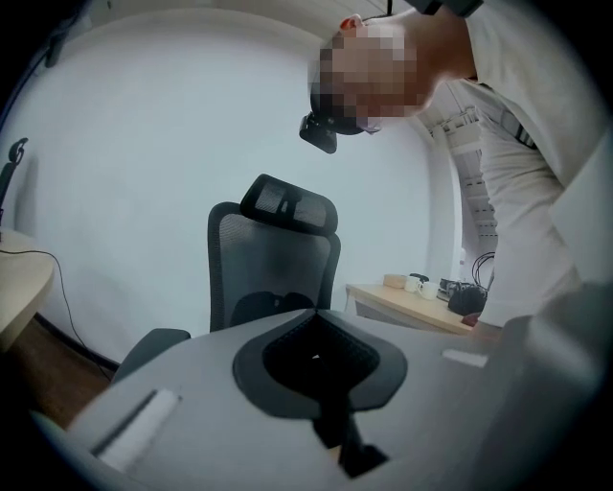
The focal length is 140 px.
- point x=212, y=299 depth: 372 millimetres.
